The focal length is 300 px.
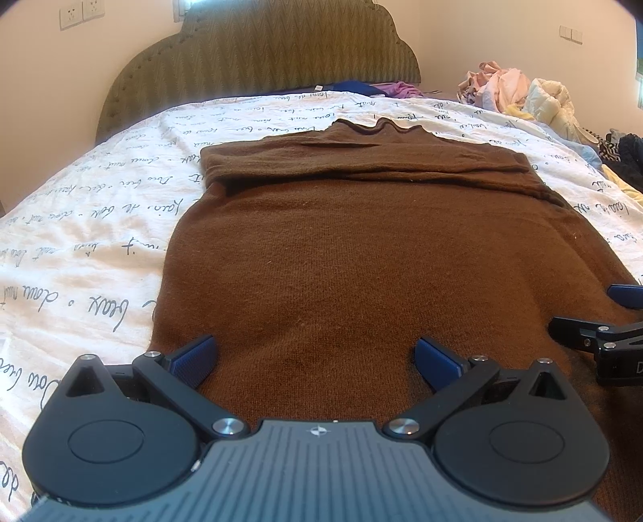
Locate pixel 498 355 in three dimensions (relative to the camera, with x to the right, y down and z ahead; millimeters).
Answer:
(94, 44, 131)

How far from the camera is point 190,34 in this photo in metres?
0.775

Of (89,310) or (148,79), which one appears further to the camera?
(148,79)

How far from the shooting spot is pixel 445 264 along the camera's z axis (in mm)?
184

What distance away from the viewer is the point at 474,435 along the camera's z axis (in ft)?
0.172

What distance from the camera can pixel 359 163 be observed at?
0.293 metres

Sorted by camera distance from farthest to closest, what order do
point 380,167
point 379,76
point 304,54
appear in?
1. point 379,76
2. point 304,54
3. point 380,167

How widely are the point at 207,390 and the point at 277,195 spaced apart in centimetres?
17.8

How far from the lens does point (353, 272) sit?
0.578 feet

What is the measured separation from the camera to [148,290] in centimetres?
16.9

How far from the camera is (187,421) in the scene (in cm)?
6.3

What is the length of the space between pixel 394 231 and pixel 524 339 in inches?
4.64

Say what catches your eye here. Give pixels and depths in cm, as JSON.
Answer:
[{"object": "brown knit sweater", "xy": [362, 257], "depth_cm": 18.7}, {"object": "green padded headboard", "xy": [273, 52], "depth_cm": 104.9}]

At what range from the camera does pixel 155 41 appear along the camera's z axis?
28.49 inches

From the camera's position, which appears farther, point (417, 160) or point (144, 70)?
point (144, 70)

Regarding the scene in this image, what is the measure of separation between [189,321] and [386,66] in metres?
2.012

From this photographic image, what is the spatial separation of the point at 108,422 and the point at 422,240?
0.205 metres

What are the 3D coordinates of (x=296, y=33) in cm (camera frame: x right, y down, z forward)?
(-8.9, -109.0, 106.1)
